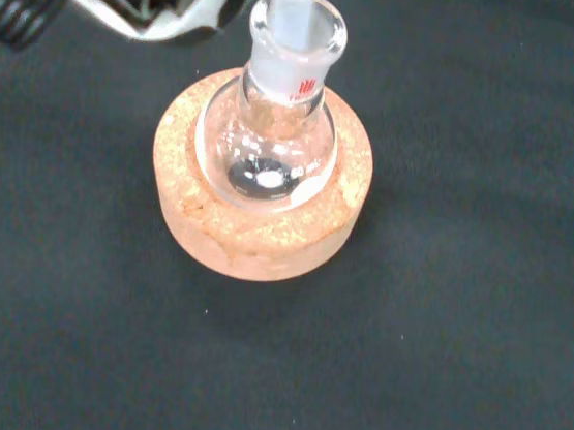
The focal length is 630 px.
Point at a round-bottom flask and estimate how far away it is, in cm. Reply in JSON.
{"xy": [265, 132], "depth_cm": 20.5}
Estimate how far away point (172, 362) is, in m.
0.215
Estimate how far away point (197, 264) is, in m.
0.233
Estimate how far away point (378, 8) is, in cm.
30.9
